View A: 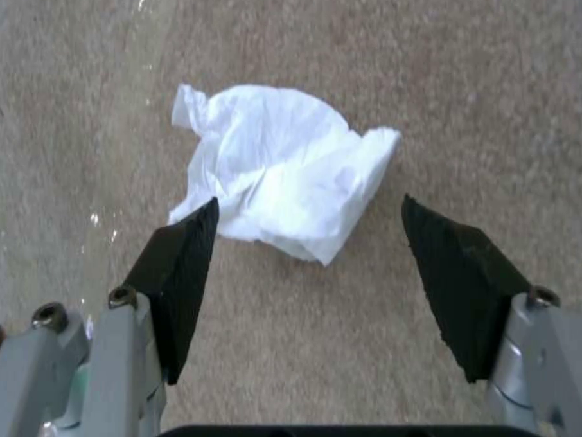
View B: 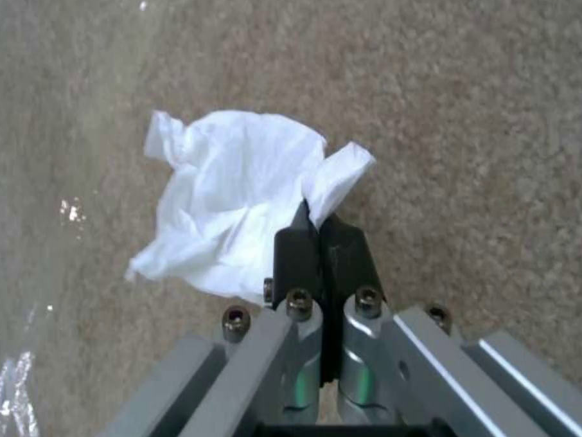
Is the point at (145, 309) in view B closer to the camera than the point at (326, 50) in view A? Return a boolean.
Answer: false
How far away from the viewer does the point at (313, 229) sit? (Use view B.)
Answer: 118 millimeters
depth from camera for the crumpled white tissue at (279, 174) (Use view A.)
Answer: 154 millimeters
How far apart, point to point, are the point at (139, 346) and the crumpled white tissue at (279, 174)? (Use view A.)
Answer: 97 millimeters
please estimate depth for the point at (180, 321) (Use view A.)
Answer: 87 millimeters
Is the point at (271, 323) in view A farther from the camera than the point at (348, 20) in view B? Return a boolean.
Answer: true
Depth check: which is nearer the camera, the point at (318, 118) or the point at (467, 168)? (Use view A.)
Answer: the point at (467, 168)
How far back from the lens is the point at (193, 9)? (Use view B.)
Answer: 170 millimeters
